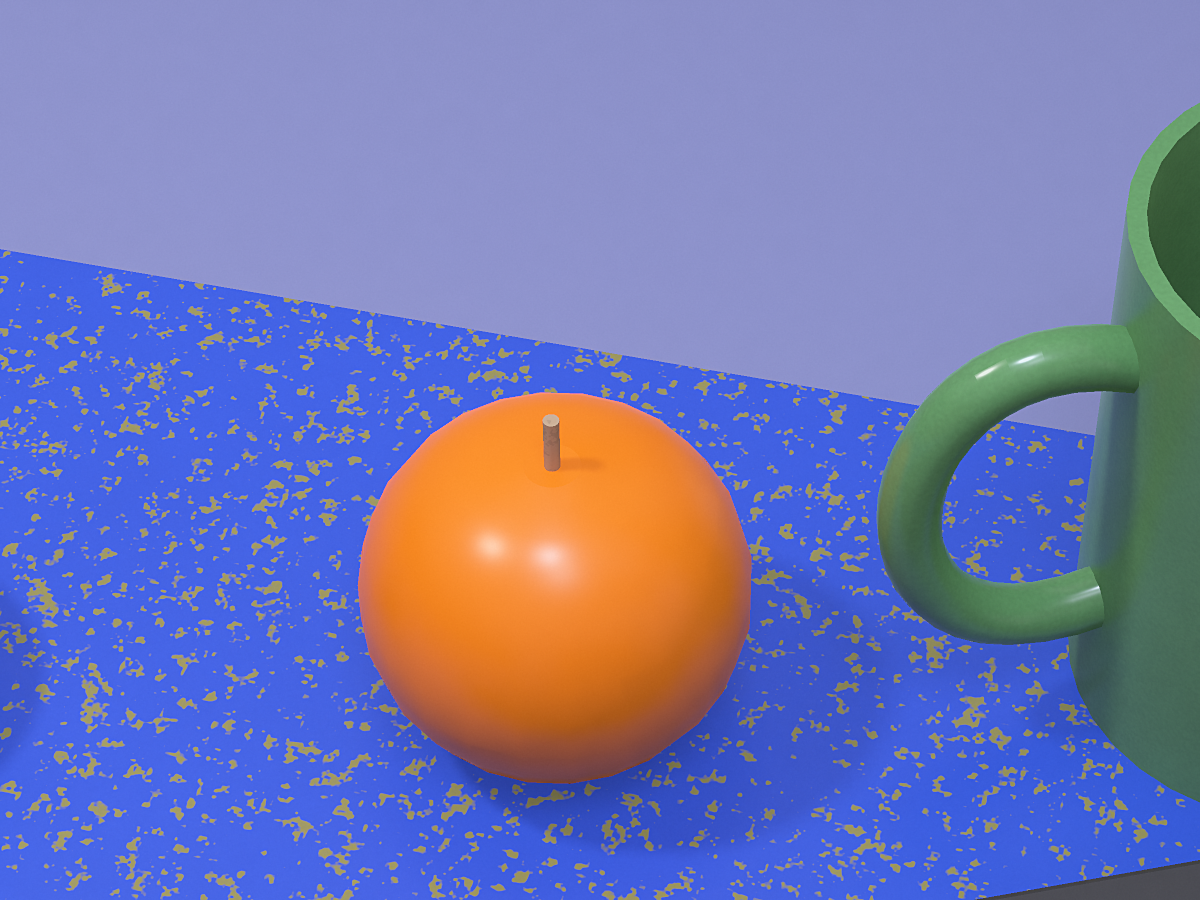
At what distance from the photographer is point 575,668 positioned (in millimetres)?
540

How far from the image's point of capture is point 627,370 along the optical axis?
64.0 cm

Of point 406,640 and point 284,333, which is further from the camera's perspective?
point 284,333

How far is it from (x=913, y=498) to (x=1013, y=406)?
0.072 feet

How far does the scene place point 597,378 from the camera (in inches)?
25.15

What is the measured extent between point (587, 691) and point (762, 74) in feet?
0.618

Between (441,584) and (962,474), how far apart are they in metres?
0.118

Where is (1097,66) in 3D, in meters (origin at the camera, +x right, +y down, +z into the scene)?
(0.096, -0.074, 0.693)

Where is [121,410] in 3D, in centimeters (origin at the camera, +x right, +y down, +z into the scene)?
(-8.4, -0.7, 63.5)

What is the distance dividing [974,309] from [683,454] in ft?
0.357

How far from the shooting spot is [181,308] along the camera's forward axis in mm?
651

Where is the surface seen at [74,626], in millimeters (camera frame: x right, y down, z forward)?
(-88, 29, 602)

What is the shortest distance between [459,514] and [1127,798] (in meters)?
0.119

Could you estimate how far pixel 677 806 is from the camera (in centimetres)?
57.5

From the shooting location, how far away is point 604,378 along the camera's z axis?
639 millimetres

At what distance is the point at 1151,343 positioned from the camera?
520 millimetres

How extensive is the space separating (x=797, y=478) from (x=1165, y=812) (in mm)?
91

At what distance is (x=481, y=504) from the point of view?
0.545 m

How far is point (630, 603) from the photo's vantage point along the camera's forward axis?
1.774ft

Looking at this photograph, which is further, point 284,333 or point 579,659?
point 284,333

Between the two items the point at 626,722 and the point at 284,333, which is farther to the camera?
the point at 284,333
